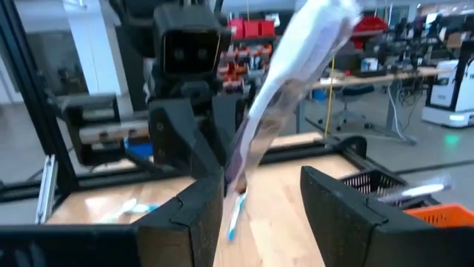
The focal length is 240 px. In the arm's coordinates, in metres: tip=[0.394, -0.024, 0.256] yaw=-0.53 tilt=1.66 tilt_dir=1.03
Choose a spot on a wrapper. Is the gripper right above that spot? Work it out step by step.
Wrapper: at (306, 63)
Spot straight below the gripper: below the picture
Gap right in the picture ≈ 0.024 m
Gap up in the picture ≈ 0.010 m
Picture right, in the arm's axes = (cos(yaw), sin(yaw)) = (cos(-0.53), sin(-0.53)) = (0.863, -0.506)
Picture up, in the arm's axes = (-sin(yaw), cos(yaw)) = (0.506, 0.863)
Move = gap right × picture right + gap up × picture up = 0.024 × (0.863, -0.506) + 0.010 × (0.506, 0.863) = (0.026, -0.004) m
Goal = tip + move = (0.394, -0.024) + (0.026, -0.004) = (0.420, -0.028) m
Length of the move = √(0.026² + (-0.004)²) = 0.026 m
Lined up (within 0.02 m)? 0.026 ≥ 0.02, so no
